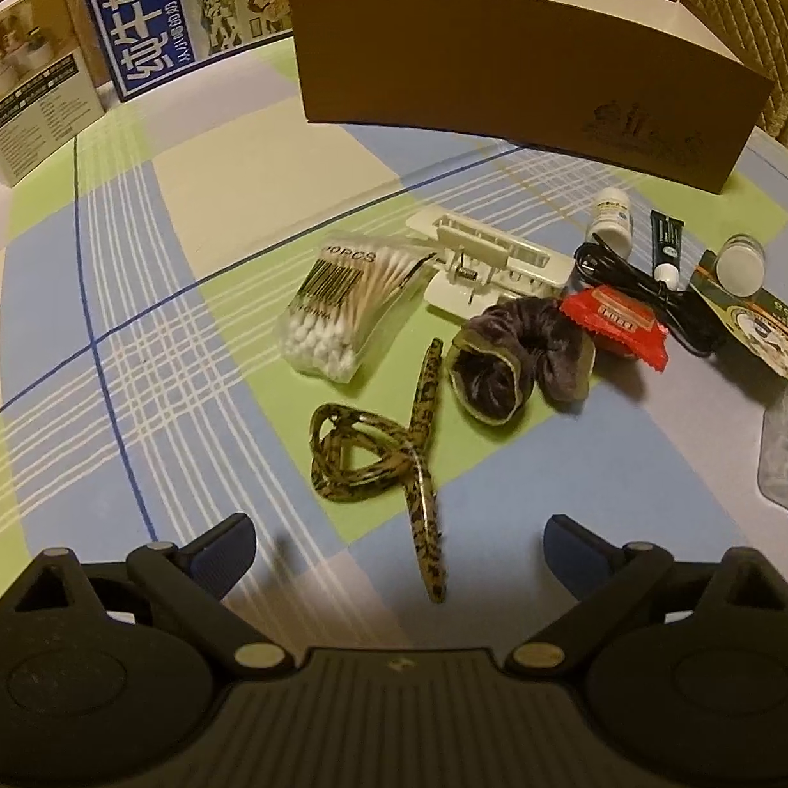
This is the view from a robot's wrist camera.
With y measured upward from the image's bottom edge, is the y of the leopard-print hair clip seen at x=402, y=458 greater than the y of the white bottle seen at x=613, y=214?

No.

Is it accurate to tell a viewer of this photo that the dark scrunchie sits on the left side of the cotton swab pack?

No.

If the white clip seen at x=486, y=270 is dragged toward the cotton swab pack, which side of the white clip seen at x=486, y=270 trails, right or left?

Right.

